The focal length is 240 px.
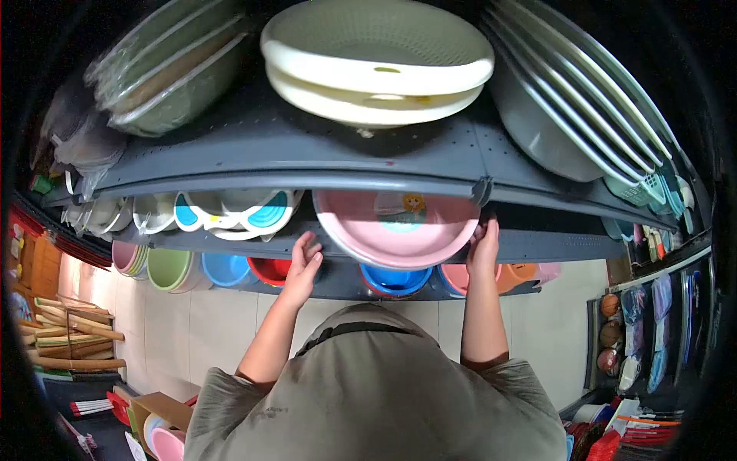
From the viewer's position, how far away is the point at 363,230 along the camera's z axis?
1.940ft

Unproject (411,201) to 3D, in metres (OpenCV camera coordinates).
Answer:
(0.113, -0.084, 0.622)

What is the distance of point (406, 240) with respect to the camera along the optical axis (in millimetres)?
589

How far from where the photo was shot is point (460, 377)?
0.256 metres

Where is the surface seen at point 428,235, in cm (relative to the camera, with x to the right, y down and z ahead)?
(15.1, 0.5, 59.2)

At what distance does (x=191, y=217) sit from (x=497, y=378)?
612 millimetres

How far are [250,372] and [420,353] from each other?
0.303 m

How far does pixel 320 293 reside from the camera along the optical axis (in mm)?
1345

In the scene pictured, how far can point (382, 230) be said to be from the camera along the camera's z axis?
0.593 meters

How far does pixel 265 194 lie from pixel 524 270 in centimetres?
134.6

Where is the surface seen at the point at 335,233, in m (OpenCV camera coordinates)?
(-0.065, 0.001, 0.454)

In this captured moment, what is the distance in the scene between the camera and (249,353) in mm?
368

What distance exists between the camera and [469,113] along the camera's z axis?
282 mm

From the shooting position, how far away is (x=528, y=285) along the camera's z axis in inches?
56.00

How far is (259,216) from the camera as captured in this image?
38.7 centimetres
